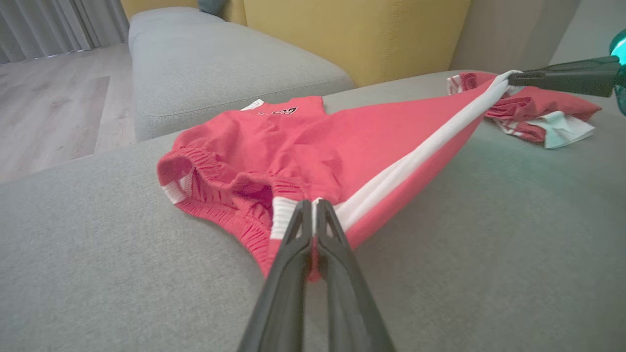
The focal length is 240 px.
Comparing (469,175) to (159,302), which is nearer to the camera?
(159,302)

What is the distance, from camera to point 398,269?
0.18m

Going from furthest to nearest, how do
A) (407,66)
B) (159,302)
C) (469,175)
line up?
(407,66) → (469,175) → (159,302)

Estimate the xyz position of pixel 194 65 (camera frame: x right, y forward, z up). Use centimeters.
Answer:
(-30.7, 61.2, 31.6)

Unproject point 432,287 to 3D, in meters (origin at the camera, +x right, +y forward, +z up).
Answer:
(0.086, 0.171, -0.073)

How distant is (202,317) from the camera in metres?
0.15

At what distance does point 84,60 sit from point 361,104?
9.689ft

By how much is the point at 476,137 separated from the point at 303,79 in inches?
16.84

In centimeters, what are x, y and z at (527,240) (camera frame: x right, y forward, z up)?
(18.7, 20.2, -4.7)

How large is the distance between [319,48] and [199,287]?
0.84 m

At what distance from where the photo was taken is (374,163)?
21.8cm

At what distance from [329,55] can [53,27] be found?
329.1 centimetres

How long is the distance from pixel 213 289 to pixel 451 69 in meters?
0.90

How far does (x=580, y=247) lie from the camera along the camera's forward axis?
7.89 inches

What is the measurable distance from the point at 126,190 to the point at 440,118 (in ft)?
1.10

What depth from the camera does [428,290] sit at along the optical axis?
17.0 centimetres

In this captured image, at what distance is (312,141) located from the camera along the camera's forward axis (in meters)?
0.27

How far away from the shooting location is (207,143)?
0.732 feet

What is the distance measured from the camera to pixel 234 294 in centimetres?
16.4

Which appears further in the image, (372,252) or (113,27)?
(113,27)

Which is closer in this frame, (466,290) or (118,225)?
(466,290)

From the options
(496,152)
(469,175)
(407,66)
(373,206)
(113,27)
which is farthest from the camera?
(113,27)

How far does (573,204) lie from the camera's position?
0.23 m
